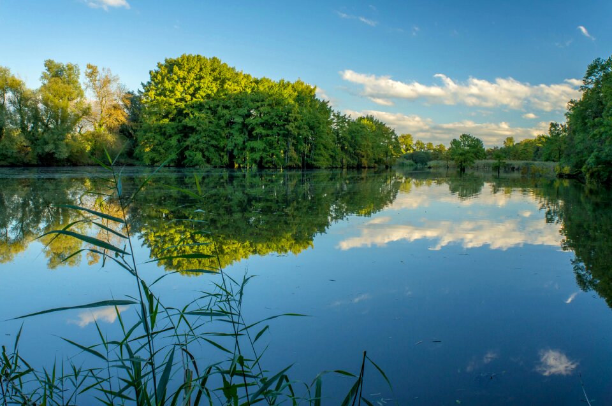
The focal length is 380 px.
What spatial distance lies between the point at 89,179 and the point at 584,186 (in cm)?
2539

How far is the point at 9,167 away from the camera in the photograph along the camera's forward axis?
31.8 meters

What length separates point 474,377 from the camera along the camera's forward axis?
2527mm

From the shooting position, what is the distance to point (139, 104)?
45.4 metres

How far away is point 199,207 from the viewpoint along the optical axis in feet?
33.3

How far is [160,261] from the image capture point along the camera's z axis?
5070 millimetres

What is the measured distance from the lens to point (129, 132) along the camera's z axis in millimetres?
42094

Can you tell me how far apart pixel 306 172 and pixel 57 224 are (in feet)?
92.3

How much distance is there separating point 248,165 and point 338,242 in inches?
1235

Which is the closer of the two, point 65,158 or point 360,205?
point 360,205

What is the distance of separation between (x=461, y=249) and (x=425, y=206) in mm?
5368

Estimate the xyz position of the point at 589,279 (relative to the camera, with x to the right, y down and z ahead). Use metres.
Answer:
(3.48, 0.94, 4.68)

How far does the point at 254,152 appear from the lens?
36750 millimetres

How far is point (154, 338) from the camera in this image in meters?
2.94

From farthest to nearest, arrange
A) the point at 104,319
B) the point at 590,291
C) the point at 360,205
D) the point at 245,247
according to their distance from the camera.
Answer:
the point at 360,205
the point at 245,247
the point at 590,291
the point at 104,319

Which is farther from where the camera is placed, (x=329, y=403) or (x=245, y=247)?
(x=245, y=247)

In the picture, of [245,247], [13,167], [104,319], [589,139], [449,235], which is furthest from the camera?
[13,167]

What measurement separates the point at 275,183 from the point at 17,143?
82.2 ft

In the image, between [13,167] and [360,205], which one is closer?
[360,205]

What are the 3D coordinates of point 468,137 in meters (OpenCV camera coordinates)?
(23.02, -9.32, 53.81)

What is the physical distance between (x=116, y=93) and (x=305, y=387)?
1714 inches

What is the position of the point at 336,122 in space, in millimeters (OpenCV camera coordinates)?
(3946, -10509, 49625)

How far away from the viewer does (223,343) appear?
298 cm
